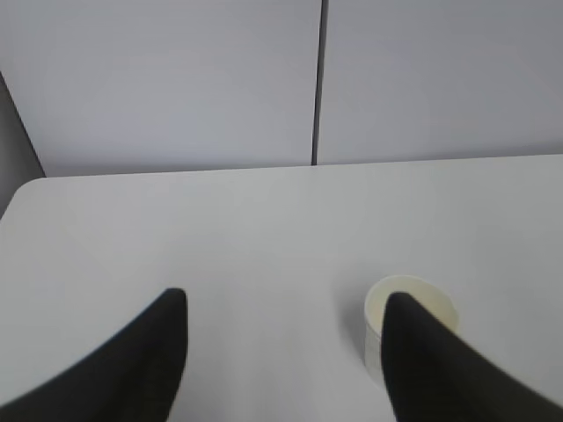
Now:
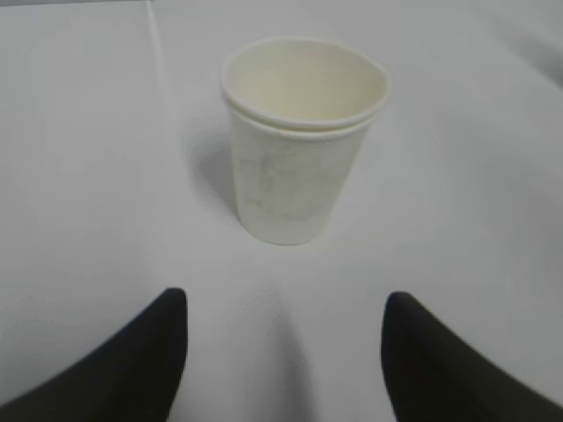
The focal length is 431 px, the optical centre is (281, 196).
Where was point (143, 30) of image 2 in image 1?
[310, 196]
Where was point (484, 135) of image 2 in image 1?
[544, 321]
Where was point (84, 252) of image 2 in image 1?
[276, 370]
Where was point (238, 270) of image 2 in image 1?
[356, 400]
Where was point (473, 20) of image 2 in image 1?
out of view
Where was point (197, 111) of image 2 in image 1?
[340, 273]
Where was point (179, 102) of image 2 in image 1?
[330, 264]
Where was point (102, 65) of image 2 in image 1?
[285, 228]
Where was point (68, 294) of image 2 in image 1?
[269, 395]
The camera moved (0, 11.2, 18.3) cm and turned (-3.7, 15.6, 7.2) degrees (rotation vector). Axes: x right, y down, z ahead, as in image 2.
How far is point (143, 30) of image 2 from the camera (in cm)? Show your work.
Same point in image 1: (310, 196)
Lens distortion: small
With the camera's turn undone = (310, 196) rotated by (3.7, -15.6, -7.2) degrees = (190, 172)
Shift in y = 172 - 30 = 142 px
Pixels from centre = 172 - 196 = -24 px
Depth = (focal length * move down - pixels from centre * move ahead) / shift = (431 * 11.2 - (-24) * 18.3) / 142 = (4827.2 - (-439.2)) / 142 = 5266.4 / 142 = 37.1 cm
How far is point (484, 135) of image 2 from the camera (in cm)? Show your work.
Same point in image 1: (544, 321)
Lens distortion: small
With the camera's turn undone = (544, 321) rotated by (3.7, -15.6, -7.2) degrees = (411, 256)
Shift in y = 256 - 135 = 121 px
Pixels from centre = 256 - 196 = 60 px
Depth = (focal length * move down - pixels from centre * move ahead) / shift = (431 * 11.2 - 60 * 18.3) / 121 = (4827.2 - 1098) / 121 = 3729.2 / 121 = 30.8 cm
